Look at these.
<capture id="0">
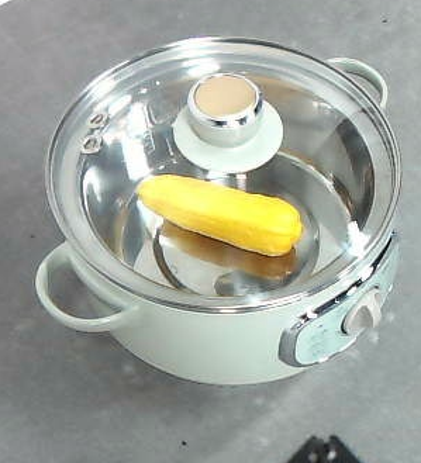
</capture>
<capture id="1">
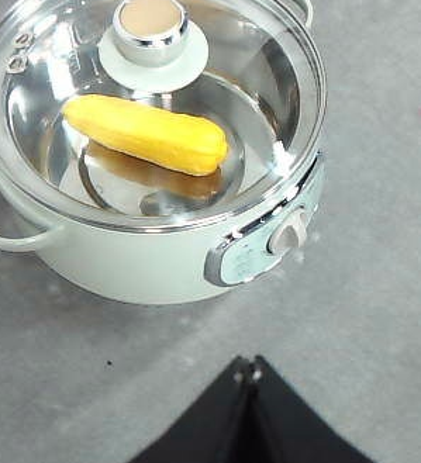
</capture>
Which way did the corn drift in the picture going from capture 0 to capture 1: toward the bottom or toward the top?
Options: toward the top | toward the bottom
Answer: toward the top
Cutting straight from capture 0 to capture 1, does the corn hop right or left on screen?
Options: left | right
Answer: left
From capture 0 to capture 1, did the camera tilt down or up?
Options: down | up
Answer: down
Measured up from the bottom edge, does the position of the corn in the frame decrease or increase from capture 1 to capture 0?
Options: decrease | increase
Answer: decrease
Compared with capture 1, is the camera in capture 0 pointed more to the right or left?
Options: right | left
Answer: left
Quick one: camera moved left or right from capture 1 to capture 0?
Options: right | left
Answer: left
